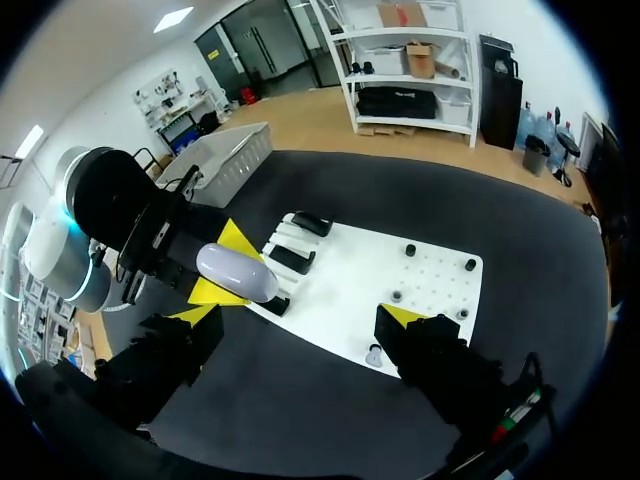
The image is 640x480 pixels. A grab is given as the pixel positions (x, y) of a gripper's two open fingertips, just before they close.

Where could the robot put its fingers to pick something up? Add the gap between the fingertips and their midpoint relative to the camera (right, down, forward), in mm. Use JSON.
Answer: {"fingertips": [[288, 278], [303, 251]], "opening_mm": 42, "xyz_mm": [-13, 40, 271]}

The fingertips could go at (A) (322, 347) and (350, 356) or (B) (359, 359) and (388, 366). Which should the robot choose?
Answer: B

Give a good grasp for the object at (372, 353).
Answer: [[356, 363], [391, 353]]

